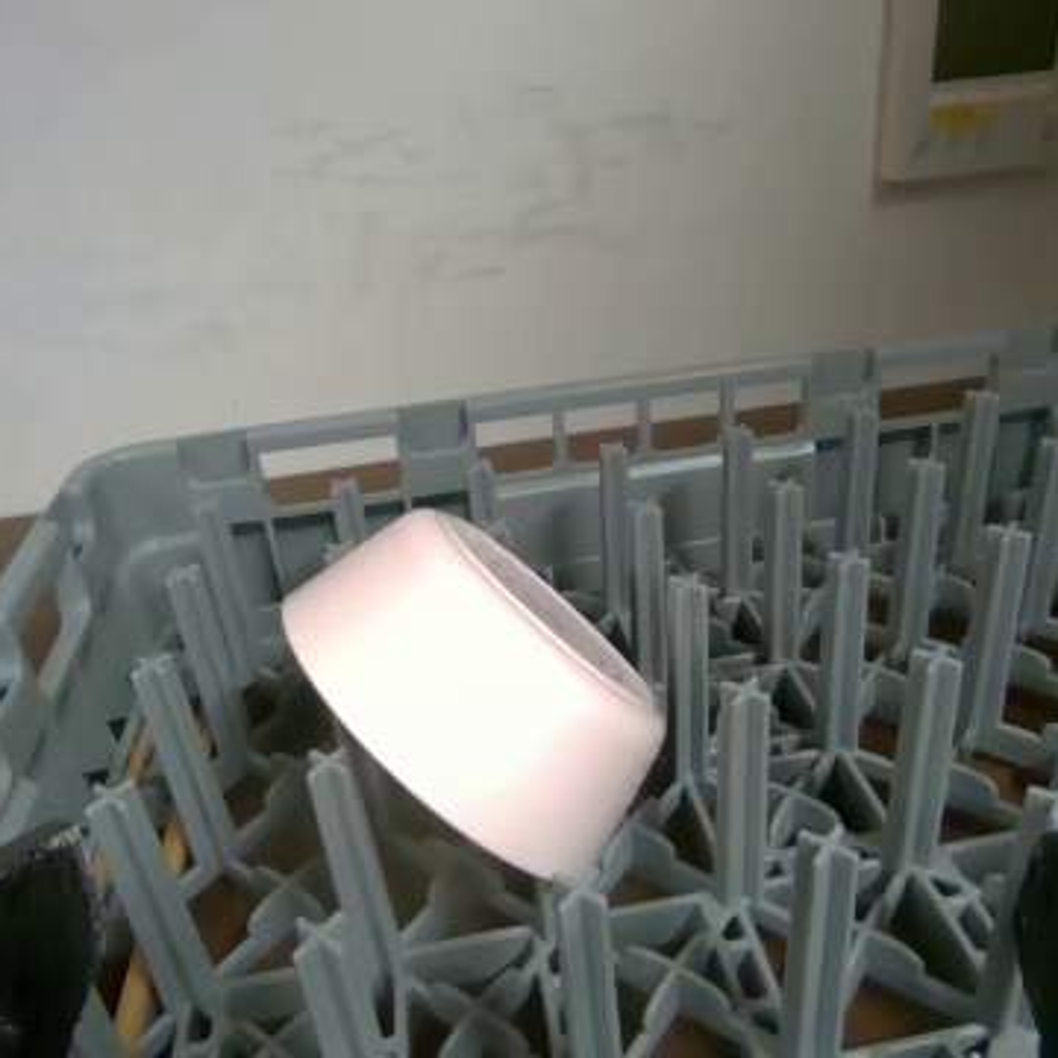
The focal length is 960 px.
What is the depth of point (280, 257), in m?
0.57
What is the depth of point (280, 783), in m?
0.34
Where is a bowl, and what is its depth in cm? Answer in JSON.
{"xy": [480, 692], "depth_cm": 24.0}
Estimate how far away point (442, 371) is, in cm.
62.5
